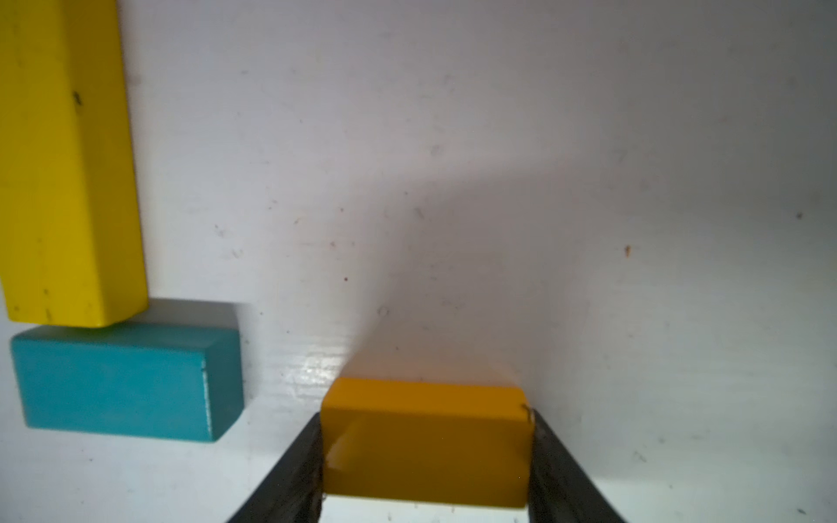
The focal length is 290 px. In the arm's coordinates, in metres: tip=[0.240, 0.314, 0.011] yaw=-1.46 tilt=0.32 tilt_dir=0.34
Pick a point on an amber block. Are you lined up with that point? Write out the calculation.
Amber block: at (425, 442)
Spot straight below the gripper: (419, 427)
Gap right in the picture ~ 0.003 m
Gap up in the picture ~ 0.007 m, ignoring height (the point only appears below the landing spot because of the viewpoint)
Picture right, in the arm's axes = (cos(yaw), sin(yaw)) = (cos(-1.46), sin(-1.46)) = (0.111, -0.994)
Picture up, in the arm's axes = (-sin(yaw), cos(yaw)) = (0.994, 0.111)
Move = gap right * picture right + gap up * picture up = 0.003 * (0.111, -0.994) + 0.007 * (0.994, 0.111) = (0.007, -0.002) m
New position = tip + move = (0.240, 0.314) + (0.007, -0.002) = (0.247, 0.312) m
Distance to move = sqrt(0.007**2 + (-0.002)**2) = 0.007 m
Lined up (within 0.02 m)? 0.007 < 0.02, so yes
